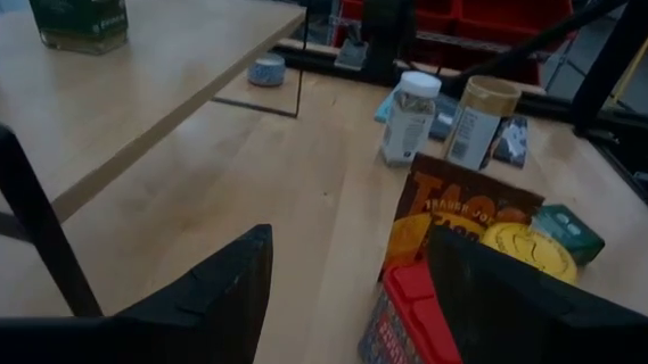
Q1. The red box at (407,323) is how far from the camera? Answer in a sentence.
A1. The estimated depth of the red box at (407,323) from the camera is 0.192 metres.

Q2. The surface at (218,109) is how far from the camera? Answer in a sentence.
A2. The estimated depth of the surface at (218,109) from the camera is 0.517 metres.

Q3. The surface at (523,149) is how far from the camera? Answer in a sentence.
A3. The estimated depth of the surface at (523,149) from the camera is 0.528 metres.

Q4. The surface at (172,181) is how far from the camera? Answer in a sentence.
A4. The estimated depth of the surface at (172,181) from the camera is 0.375 metres.

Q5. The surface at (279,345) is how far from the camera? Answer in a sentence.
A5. The estimated depth of the surface at (279,345) from the camera is 0.252 metres.

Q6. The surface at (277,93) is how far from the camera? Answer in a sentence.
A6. The estimated depth of the surface at (277,93) from the camera is 0.587 metres.

